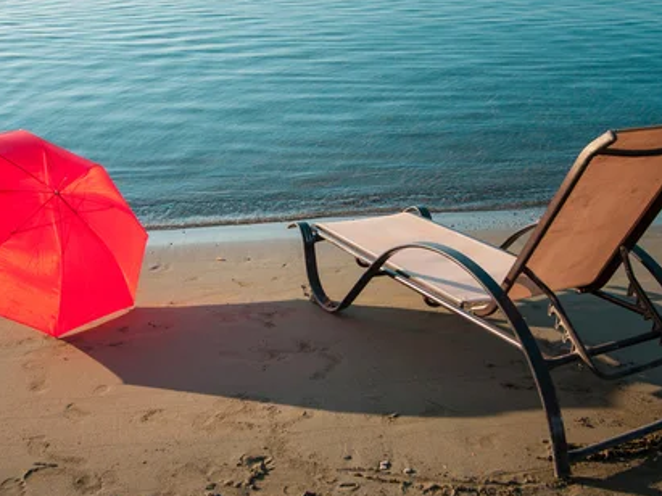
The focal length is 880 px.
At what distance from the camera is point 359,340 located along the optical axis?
5040mm

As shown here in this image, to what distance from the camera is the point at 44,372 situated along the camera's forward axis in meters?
4.65

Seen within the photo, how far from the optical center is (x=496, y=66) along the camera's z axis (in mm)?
14569

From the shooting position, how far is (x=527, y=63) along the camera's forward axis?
584 inches

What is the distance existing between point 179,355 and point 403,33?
13.7 m

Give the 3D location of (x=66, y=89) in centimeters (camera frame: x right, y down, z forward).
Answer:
(-395, -237, 1302)

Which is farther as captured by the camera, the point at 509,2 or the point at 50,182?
the point at 509,2

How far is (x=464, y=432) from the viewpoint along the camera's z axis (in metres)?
4.02

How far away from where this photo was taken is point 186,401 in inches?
171

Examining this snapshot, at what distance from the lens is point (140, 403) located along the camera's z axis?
434 centimetres

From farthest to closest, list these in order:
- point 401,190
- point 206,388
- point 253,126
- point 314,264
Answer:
point 253,126
point 401,190
point 314,264
point 206,388

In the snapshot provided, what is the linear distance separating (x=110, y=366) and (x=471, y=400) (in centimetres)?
193

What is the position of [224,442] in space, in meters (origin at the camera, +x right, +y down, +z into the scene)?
(-0.48, 0.88, 3.96)

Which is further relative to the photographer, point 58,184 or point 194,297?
point 194,297

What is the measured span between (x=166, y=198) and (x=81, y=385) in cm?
438

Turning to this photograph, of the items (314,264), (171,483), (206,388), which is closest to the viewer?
(171,483)

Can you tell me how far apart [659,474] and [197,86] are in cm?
1069

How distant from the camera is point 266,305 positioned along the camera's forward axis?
5591mm

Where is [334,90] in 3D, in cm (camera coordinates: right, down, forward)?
(5, -232, 1291)

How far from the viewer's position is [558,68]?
573 inches

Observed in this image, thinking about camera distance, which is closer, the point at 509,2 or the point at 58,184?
the point at 58,184

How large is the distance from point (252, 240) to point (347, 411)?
3150 millimetres

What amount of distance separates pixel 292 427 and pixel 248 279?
2.18 m
